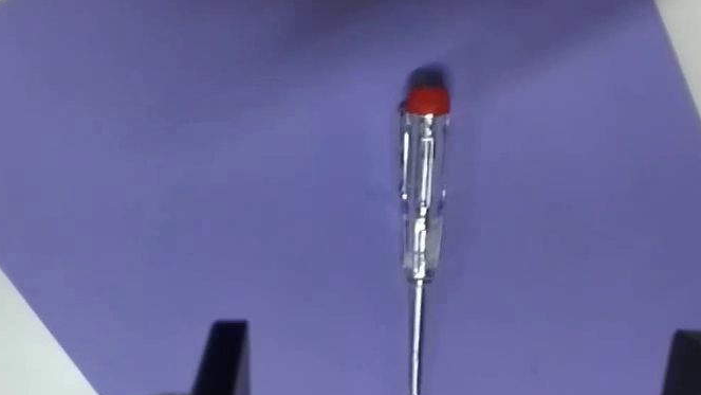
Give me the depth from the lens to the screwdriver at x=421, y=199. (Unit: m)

approx. 0.294 metres

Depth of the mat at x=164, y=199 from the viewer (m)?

approx. 0.291 metres

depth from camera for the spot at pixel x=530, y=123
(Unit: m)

approx. 0.293 metres

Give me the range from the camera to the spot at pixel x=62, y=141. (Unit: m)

approx. 0.283 metres

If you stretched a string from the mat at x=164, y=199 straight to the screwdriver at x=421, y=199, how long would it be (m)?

approx. 0.097 metres

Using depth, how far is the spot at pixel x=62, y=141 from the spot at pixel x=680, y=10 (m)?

approx. 0.226 metres

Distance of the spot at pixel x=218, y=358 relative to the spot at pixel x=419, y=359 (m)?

approx. 0.188 metres

